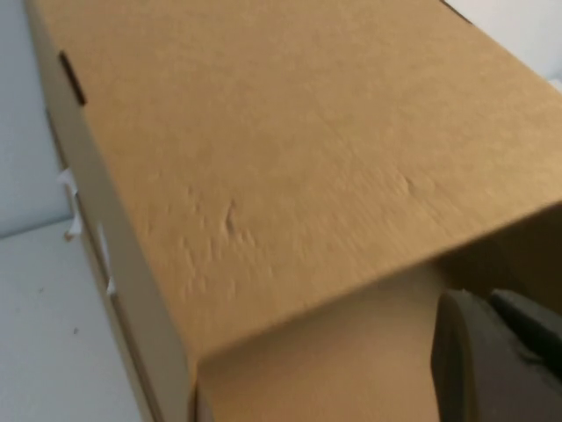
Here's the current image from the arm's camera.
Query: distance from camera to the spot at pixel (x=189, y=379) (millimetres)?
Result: 204 mm
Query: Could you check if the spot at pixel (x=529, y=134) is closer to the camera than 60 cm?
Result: Yes
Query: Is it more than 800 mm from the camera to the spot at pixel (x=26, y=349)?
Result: No
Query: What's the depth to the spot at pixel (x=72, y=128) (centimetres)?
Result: 32.4 cm
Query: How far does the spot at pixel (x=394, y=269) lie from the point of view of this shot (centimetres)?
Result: 22.8 cm
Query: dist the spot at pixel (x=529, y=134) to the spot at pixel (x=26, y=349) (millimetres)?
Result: 466 mm
